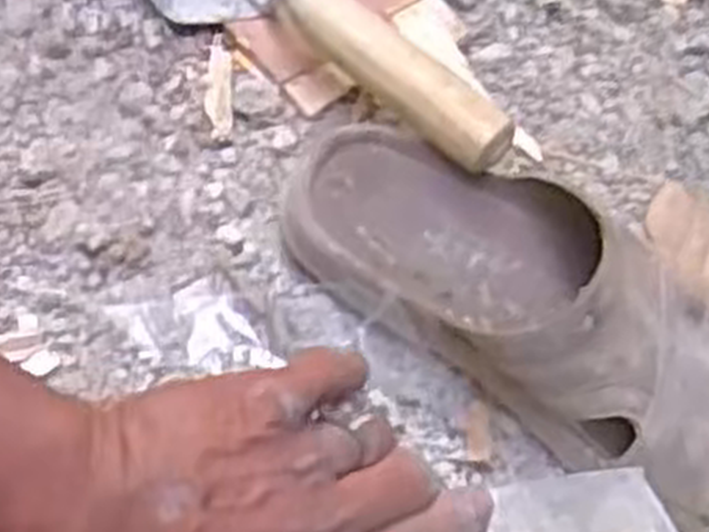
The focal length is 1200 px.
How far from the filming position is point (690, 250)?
60.7 cm

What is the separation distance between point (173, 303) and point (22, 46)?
0.172m

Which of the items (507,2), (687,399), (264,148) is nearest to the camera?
(687,399)

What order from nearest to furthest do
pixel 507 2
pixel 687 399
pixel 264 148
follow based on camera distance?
pixel 687 399 < pixel 264 148 < pixel 507 2

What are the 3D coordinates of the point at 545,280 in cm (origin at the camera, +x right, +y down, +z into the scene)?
(8.9, 0.7, 58.7)

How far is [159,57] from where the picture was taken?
2.104 feet

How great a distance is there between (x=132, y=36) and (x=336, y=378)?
313mm

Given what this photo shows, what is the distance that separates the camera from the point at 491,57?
0.667 meters

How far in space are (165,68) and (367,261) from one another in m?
0.165

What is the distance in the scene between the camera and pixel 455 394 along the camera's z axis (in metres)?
0.586

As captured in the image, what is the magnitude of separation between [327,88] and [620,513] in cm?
26.0

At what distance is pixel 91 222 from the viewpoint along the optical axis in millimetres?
597

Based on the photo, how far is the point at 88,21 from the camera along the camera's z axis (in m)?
0.648

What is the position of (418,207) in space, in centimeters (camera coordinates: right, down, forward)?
(3.0, -2.8, 59.7)

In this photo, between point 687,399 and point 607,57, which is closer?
point 687,399

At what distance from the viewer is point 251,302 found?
0.584 metres

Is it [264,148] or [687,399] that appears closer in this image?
[687,399]

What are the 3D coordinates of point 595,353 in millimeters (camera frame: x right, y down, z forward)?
(99, 37, 516)

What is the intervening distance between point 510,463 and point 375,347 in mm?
83

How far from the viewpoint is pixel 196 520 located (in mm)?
365

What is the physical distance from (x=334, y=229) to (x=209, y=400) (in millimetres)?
205

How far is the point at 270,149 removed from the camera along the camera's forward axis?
62.1 cm
